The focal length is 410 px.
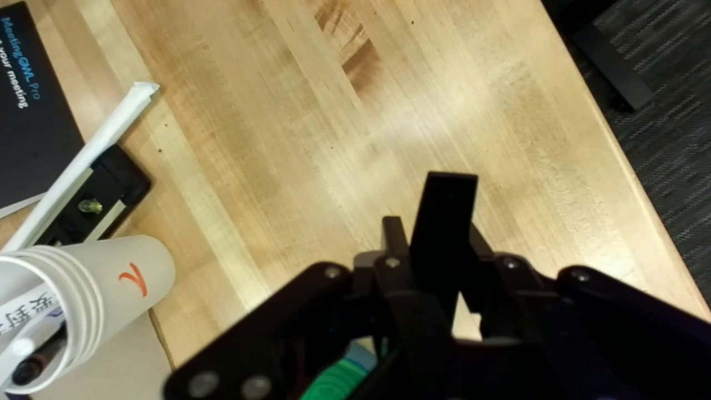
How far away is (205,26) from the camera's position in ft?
1.009

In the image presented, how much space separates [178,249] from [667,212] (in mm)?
1292

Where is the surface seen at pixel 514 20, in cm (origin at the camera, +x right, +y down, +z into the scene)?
(10.4, -11.8, 26.7)

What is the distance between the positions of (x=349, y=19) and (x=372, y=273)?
22.2 cm

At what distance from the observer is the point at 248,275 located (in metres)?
0.323

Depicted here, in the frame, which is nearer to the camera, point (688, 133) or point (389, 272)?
point (389, 272)

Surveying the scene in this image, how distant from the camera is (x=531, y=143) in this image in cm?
27.2

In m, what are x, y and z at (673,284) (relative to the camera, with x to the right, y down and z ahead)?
(0.206, 0.055, 0.265)

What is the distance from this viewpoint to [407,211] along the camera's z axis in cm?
29.3

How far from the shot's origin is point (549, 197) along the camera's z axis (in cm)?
27.4

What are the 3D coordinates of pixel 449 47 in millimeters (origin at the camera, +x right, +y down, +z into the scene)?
(63, -103, 276)

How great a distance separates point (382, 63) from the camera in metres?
0.286

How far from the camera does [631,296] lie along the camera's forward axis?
110 mm

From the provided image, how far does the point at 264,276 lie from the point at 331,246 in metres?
0.061

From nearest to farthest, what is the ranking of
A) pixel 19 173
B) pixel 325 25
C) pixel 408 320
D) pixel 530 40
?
pixel 408 320, pixel 530 40, pixel 325 25, pixel 19 173

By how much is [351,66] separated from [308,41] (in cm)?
3.7

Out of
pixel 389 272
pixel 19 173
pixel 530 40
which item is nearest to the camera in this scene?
pixel 389 272

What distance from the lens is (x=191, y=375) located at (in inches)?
3.16

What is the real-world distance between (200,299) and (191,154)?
0.118 meters

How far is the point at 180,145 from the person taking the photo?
321mm

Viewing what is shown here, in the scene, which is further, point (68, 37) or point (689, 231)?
point (689, 231)

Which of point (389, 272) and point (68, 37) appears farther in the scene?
point (68, 37)

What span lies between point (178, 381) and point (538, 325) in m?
0.077
